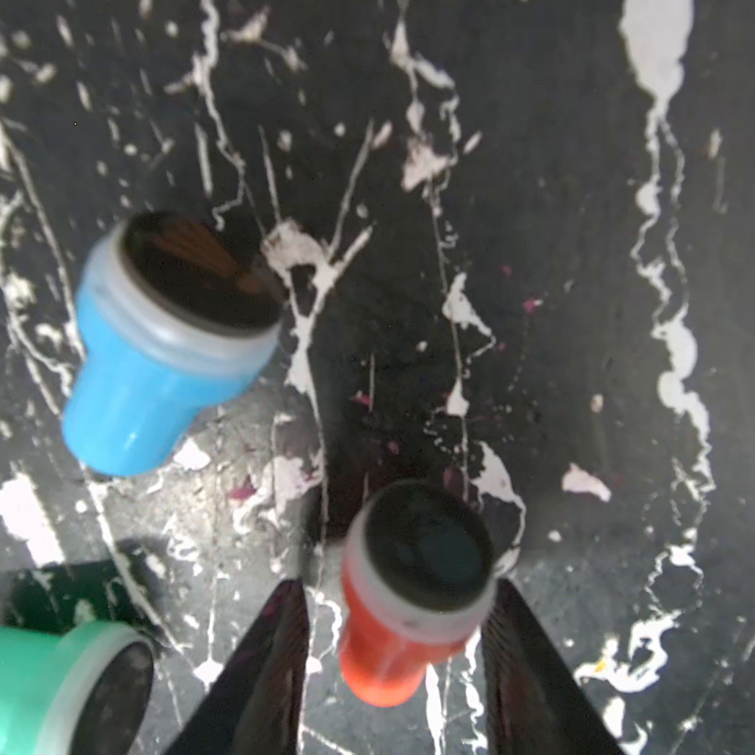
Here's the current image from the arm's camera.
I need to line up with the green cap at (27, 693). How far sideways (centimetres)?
left: 6.6 centimetres
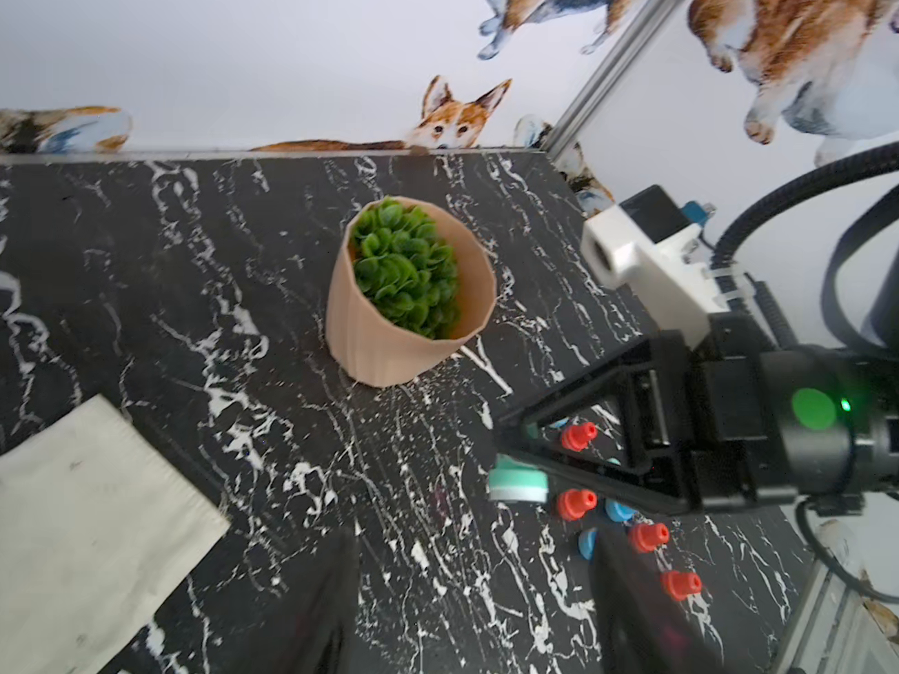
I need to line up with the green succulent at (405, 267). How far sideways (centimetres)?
left: 5.9 centimetres
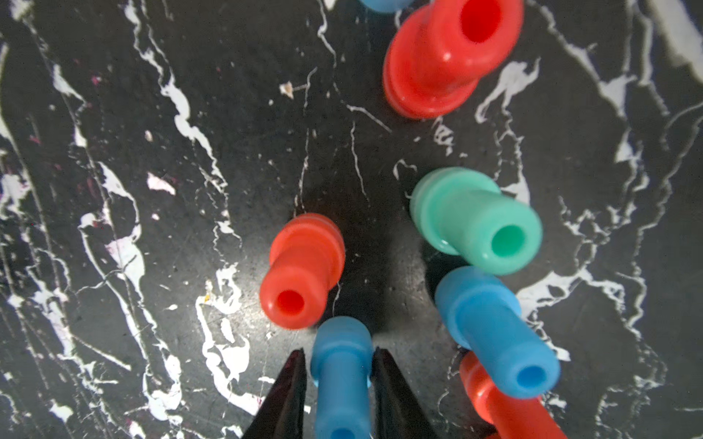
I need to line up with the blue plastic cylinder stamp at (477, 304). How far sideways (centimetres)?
right: 4.5 centimetres
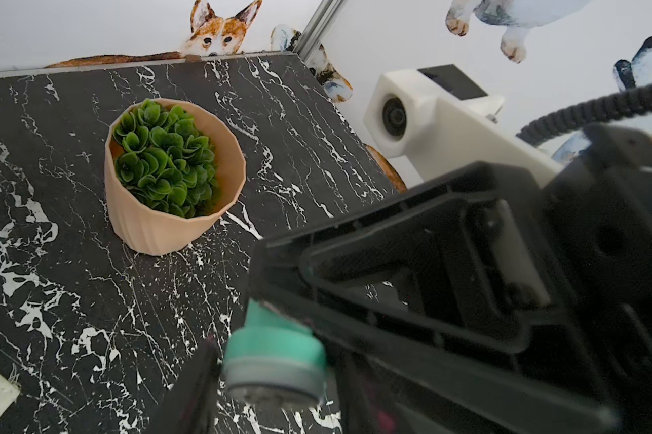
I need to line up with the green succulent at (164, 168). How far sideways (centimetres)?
left: 10.8 centimetres
